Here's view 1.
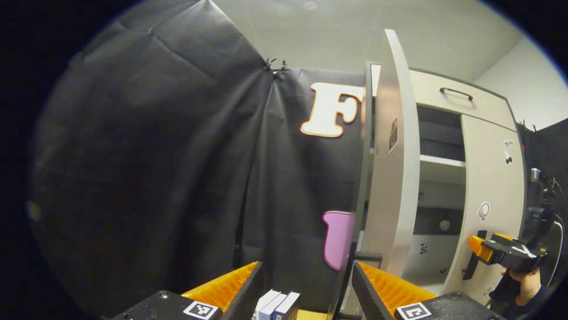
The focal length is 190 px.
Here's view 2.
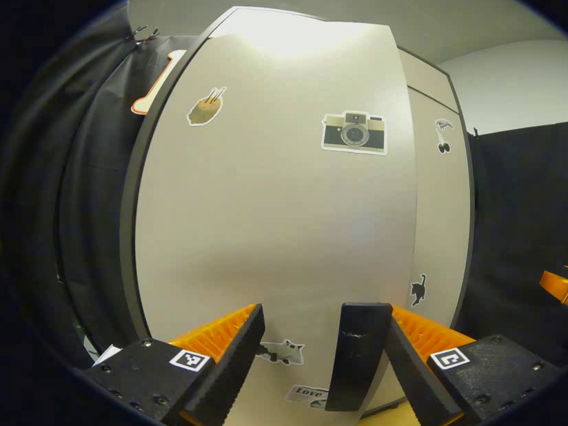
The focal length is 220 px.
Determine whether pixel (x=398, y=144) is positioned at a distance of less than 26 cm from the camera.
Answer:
Yes
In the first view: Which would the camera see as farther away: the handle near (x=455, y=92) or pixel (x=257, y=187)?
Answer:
Pixel (x=257, y=187)
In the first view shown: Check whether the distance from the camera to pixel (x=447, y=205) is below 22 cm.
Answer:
No
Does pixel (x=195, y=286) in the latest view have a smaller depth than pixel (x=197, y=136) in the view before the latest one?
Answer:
Yes
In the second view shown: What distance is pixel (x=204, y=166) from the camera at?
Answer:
About 17.3 cm
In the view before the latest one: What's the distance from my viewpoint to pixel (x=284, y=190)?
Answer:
About 69.6 cm
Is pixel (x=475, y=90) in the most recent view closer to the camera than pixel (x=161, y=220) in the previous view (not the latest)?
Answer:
No
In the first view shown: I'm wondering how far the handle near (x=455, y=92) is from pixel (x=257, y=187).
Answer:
About 75.0 cm
